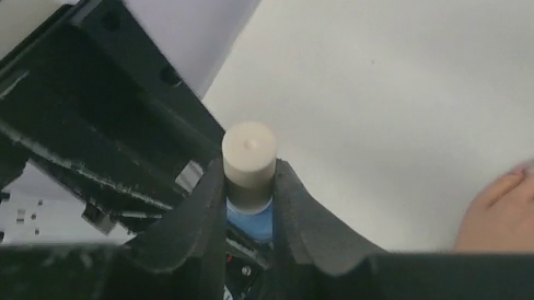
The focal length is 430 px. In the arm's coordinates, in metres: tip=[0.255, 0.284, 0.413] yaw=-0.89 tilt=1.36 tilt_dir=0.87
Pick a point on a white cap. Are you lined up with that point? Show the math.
White cap: at (250, 146)
Going straight down, the gripper lands at: (515, 253)
Gap right in the picture ≈ 0.022 m (as if seen from straight overhead; perspective puts the point's pixel left of the landing spot)
Gap up in the picture ≈ -0.004 m
Picture right, in the arm's axes = (cos(yaw), sin(yaw)) = (cos(-0.89), sin(-0.89)) = (0.629, -0.777)
Picture up, in the arm's axes = (-sin(yaw), cos(yaw)) = (0.777, 0.629)
Move = gap right × picture right + gap up × picture up = 0.022 × (0.629, -0.777) + (-0.004) × (0.777, 0.629) = (0.011, -0.020) m
Goal = tip + move = (0.255, 0.284) + (0.011, -0.020) = (0.266, 0.264) m
Length of the move = √(0.011² + (-0.020)²) = 0.023 m
Lined up (within 0.02 m)? 0.023 ≥ 0.02, so no
